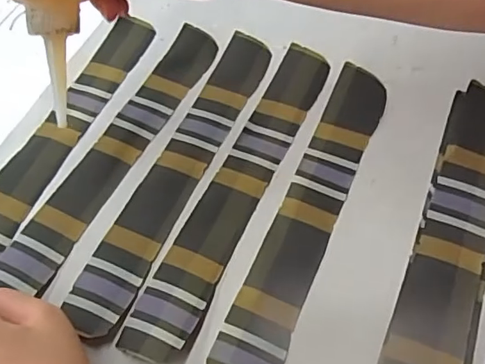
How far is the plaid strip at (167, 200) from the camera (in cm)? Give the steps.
Endpoints: (264, 45), (78, 330)
True size ~ 23.2 cm
Apparent size = sqrt((264 - 78)**2 + (330 - 45)**2) = 340 px
Focal length ~ 510 px
Depth = focal length * true size / apparent size = 510 * 23.2 / 340 = 34.8 cm
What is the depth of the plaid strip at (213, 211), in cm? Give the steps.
Endpoints: (319, 56), (138, 355)
True size ~ 22.9 cm
Apparent size = sqrt((319 - 138)**2 + (355 - 56)**2) = 350 px
Depth = focal length * true size / apparent size = 510 * 22.9 / 350 = 33.4 cm
